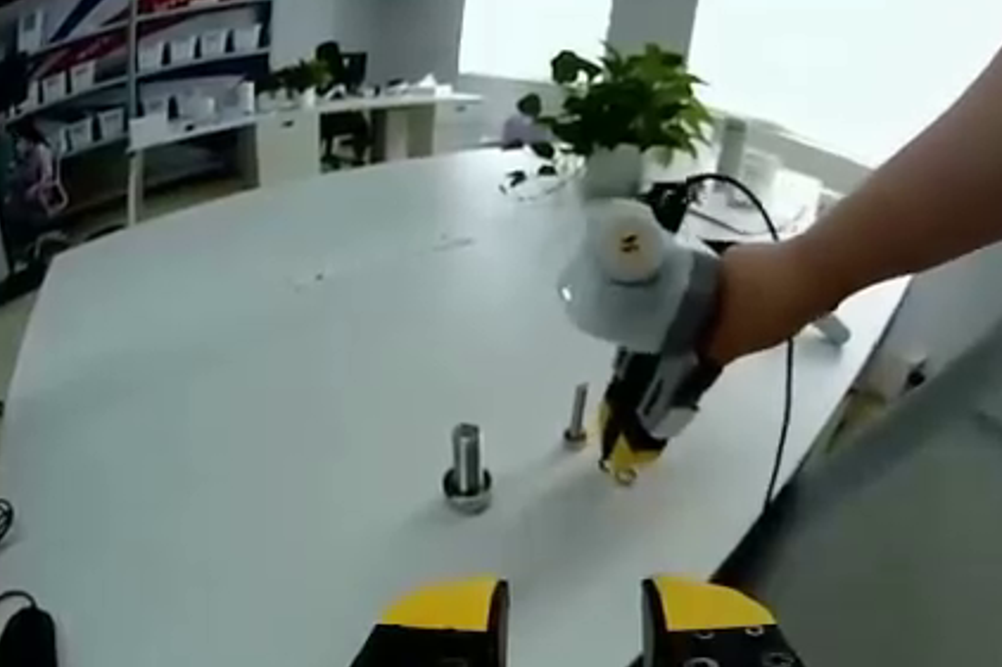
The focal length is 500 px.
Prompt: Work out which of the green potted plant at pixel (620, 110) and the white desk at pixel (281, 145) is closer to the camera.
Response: the green potted plant

